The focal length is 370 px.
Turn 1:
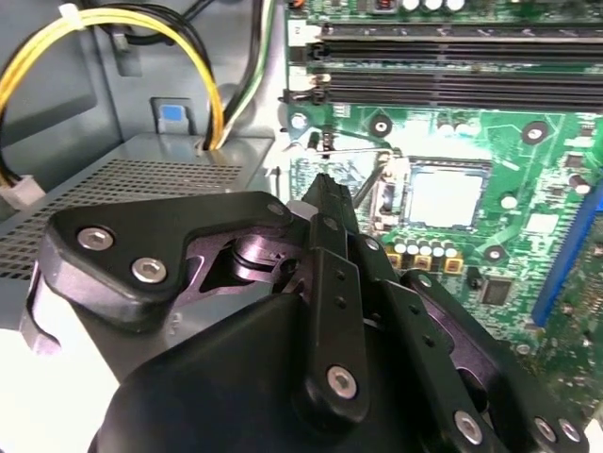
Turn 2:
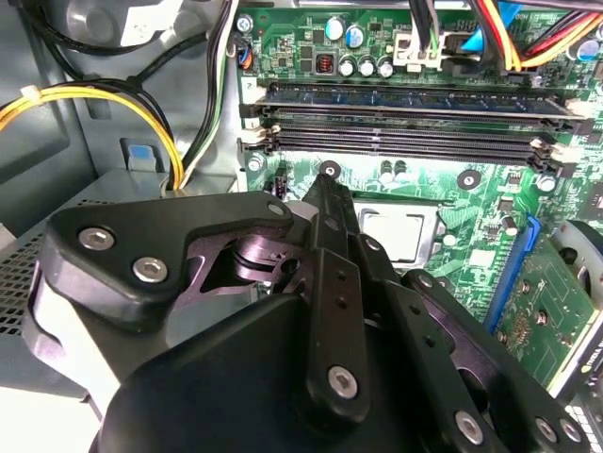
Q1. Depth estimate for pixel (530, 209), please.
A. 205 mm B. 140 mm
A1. A. 205 mm

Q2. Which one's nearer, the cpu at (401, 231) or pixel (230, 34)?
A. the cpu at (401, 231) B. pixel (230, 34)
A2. B. pixel (230, 34)

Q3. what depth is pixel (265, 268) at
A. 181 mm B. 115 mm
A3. B. 115 mm

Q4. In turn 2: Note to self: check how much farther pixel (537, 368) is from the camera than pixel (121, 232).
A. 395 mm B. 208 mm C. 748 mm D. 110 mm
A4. D. 110 mm

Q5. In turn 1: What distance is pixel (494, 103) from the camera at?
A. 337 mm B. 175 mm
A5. B. 175 mm

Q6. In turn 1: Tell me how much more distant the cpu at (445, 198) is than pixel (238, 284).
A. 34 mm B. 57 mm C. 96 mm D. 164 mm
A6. C. 96 mm

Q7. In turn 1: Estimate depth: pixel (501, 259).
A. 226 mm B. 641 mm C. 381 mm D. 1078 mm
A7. A. 226 mm

